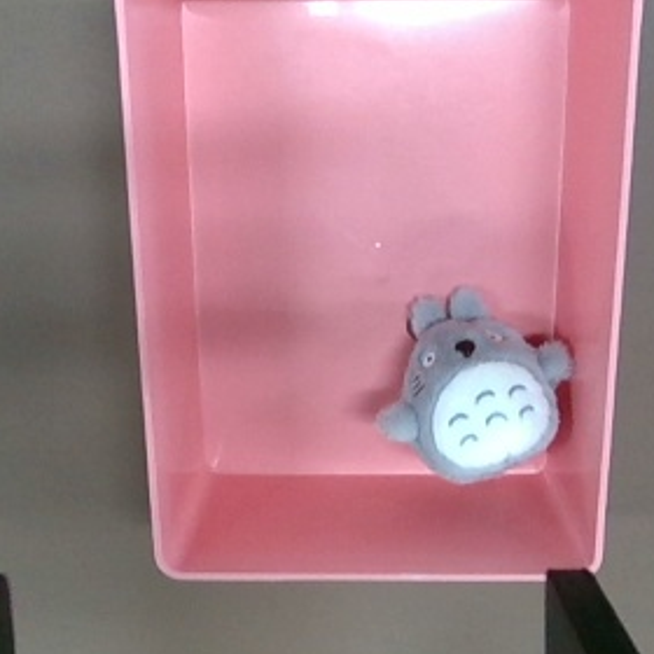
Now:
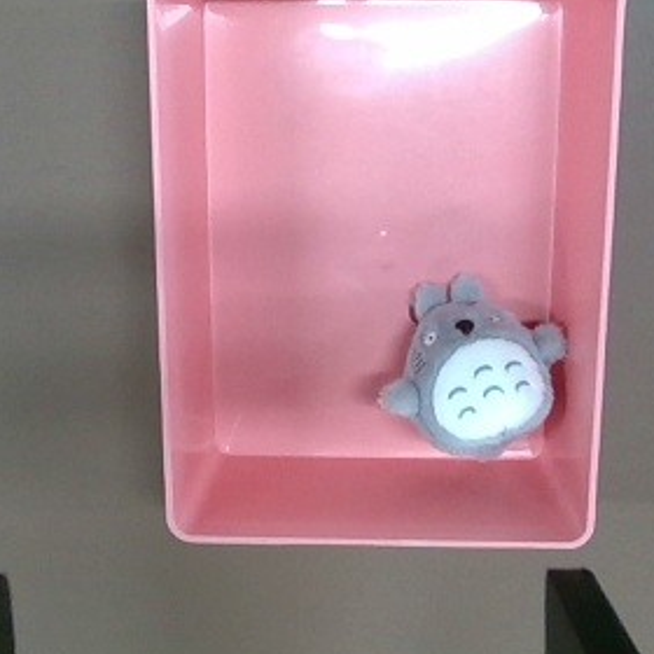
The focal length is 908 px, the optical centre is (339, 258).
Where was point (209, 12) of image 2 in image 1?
[186, 13]
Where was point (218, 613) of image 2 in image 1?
[212, 630]
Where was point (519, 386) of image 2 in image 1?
[523, 411]
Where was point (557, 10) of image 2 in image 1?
[564, 6]
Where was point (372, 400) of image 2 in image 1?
[369, 421]
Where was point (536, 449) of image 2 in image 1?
[539, 465]
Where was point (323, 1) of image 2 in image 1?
[312, 1]
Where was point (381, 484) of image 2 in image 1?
[379, 506]
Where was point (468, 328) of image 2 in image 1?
[469, 349]
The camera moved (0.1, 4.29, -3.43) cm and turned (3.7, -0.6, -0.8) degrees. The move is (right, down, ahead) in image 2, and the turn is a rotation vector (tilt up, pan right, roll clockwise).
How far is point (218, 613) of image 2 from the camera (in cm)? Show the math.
In image 1: (212, 630)
Lens distortion: small
Without the rotation = (212, 630) rotated by (-3.7, 0.6, 0.8) degrees = (212, 698)
Disparity in y = 698 - 613 = 85 px
Pixels from centre = 698 - 258 = 440 px
Depth = (focal length * move down - pixels from centre * move ahead) / disparity = (908 * 4.29 - 440 * (-3.43)) / 85 = (3895.32 - (-1509.2)) / 85 = 5404.52 / 85 = 63.6 cm
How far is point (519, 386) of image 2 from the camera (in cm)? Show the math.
In image 1: (523, 411)
Lens distortion: small
Without the rotation = (523, 411) rotated by (-3.7, 0.6, 0.8) degrees = (533, 475)
Disparity in y = 475 - 386 = 89 px
Pixels from centre = 475 - 258 = 217 px
Depth = (focal length * move down - pixels from centre * move ahead) / disparity = (908 * 4.29 - 217 * (-3.43)) / 89 = (3895.32 - (-744.31)) / 89 = 4639.63 / 89 = 52.1 cm
